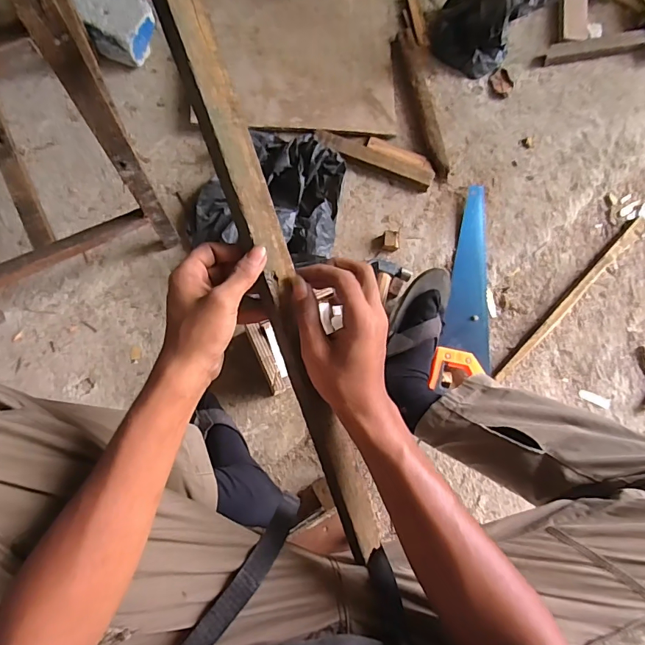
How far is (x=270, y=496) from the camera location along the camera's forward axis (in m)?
0.601

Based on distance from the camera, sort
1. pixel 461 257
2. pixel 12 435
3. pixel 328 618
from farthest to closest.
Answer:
pixel 461 257 → pixel 328 618 → pixel 12 435

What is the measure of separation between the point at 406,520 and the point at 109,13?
89.9 cm

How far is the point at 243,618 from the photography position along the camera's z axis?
0.355m

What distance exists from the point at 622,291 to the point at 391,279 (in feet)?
1.612

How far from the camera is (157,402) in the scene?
315mm

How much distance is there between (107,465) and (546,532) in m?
0.440

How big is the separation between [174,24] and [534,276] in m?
0.758

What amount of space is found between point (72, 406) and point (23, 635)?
0.253m

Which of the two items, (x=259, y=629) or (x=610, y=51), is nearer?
(x=259, y=629)

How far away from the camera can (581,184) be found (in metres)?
0.893

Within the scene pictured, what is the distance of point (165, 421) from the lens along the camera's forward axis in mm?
317

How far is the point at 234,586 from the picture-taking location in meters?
0.361

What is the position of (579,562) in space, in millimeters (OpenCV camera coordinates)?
(256, 242, 415)

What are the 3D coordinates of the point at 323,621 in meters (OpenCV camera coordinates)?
(0.000, 0.280, 0.366)

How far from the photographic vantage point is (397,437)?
1.165 feet

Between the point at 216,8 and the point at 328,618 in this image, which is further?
the point at 216,8

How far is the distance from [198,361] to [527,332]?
0.712 m

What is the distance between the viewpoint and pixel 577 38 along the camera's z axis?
3.048 feet

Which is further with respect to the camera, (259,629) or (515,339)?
(515,339)

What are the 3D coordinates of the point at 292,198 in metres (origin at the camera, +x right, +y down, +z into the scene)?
(-0.055, -0.208, 0.747)

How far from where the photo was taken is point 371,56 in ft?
2.840

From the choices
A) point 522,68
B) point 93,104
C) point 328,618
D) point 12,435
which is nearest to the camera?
point 12,435
